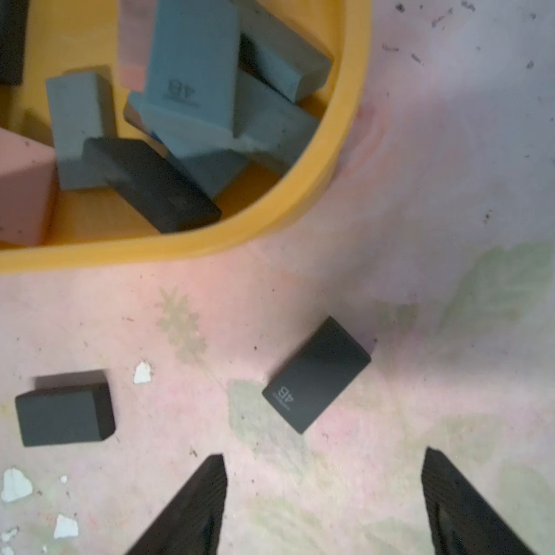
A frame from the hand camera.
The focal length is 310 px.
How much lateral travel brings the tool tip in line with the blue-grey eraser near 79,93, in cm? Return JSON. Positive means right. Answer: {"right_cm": -10.3}
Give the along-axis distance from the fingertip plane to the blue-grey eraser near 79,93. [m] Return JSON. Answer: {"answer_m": 0.091}
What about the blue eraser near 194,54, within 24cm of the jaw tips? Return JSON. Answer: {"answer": true}
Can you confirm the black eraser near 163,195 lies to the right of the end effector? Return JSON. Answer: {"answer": false}
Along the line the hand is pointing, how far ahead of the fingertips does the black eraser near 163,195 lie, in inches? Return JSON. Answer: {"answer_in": 2.0}
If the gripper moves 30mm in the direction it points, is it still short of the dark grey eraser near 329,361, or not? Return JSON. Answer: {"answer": true}
